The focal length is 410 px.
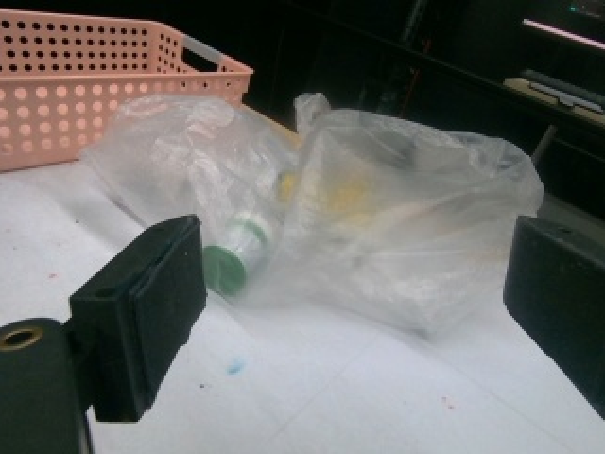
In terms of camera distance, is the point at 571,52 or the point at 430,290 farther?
the point at 571,52

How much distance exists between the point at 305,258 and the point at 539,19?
1.468 meters

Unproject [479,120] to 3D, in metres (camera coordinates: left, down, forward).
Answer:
(-0.721, -0.435, 1.636)

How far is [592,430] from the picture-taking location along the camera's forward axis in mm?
269

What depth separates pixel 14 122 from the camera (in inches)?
13.43

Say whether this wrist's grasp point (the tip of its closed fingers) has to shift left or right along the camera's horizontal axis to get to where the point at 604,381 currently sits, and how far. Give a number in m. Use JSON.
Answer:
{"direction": "right", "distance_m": 0.038}

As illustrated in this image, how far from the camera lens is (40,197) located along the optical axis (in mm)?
344

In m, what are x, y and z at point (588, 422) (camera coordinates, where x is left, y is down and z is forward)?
(-0.198, 0.136, 0.273)

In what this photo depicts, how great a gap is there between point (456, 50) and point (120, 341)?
2.048m

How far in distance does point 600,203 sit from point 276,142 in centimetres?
147.5

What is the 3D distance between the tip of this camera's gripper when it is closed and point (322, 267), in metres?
0.187

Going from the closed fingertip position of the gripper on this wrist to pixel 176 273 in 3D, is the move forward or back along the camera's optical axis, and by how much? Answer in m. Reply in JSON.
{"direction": "back", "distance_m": 0.026}

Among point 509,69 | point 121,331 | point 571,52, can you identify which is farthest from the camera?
point 509,69

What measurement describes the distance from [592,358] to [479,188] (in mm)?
281

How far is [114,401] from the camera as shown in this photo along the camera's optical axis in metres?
0.069

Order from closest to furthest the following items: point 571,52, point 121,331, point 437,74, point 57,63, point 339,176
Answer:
point 121,331 < point 339,176 < point 57,63 < point 437,74 < point 571,52

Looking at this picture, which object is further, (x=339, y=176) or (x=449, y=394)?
(x=339, y=176)

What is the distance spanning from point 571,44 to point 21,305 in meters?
1.593

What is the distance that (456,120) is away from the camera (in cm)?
173.1

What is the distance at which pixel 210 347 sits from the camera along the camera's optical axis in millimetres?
260

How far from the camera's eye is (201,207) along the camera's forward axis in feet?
0.960

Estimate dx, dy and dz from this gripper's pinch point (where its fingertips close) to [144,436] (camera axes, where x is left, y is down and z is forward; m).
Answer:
(0.093, 0.098, 0.096)

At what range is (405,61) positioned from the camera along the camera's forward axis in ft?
3.609

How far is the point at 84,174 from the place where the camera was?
386 millimetres

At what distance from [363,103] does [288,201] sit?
1.604m

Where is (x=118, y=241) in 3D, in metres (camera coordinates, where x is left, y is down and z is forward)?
(0.141, 0.011, 0.321)

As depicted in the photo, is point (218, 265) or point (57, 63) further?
point (57, 63)
